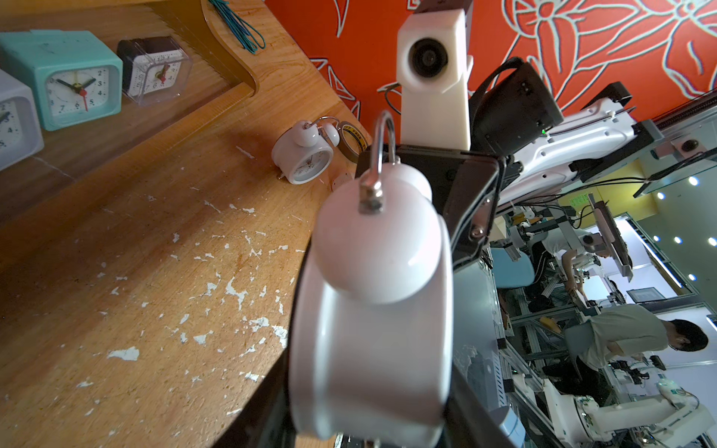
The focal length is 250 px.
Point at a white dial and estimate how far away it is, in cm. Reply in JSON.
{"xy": [78, 89], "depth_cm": 20.3}
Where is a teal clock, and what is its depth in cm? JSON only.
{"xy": [65, 64], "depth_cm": 18.6}
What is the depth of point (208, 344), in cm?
24.2
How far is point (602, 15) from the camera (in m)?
0.53
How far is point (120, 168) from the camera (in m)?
0.23
